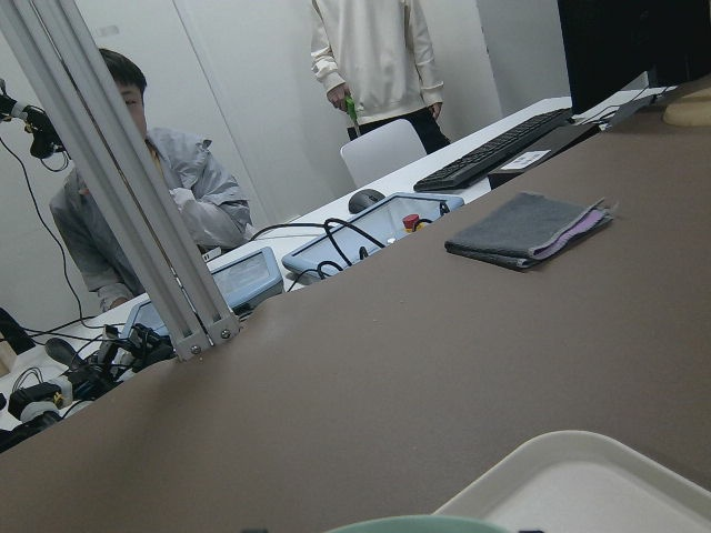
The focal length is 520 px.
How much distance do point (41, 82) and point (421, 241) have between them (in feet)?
1.332

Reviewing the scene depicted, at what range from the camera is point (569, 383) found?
32.1 centimetres

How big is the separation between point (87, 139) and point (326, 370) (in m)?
0.291

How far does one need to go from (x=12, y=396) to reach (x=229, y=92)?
6.566 ft

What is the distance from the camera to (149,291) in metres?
0.505

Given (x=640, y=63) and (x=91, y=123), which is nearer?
(x=91, y=123)

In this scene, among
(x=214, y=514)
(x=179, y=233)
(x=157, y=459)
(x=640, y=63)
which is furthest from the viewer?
(x=640, y=63)

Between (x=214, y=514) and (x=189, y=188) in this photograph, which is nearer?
(x=214, y=514)

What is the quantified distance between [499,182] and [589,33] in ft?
0.818

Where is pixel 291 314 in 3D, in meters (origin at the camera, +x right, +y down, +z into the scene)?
(-0.069, 0.048, 0.549)

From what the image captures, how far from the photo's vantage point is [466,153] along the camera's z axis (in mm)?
1231

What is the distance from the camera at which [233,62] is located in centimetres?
235.9

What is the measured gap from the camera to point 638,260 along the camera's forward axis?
41.9 centimetres

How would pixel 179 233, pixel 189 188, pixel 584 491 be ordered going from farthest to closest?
pixel 189 188
pixel 179 233
pixel 584 491

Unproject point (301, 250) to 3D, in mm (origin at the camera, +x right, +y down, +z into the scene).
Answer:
(-103, -36, 975)

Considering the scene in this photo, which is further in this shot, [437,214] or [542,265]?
[437,214]

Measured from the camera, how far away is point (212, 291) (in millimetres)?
530

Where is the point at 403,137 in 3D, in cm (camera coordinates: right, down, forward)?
(18.1, -50.3, 196.0)

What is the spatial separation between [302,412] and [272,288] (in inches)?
19.84

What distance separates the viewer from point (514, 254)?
1.567ft

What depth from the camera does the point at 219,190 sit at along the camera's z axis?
4.547 ft

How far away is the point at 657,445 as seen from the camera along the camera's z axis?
261mm

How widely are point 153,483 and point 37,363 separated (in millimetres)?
813
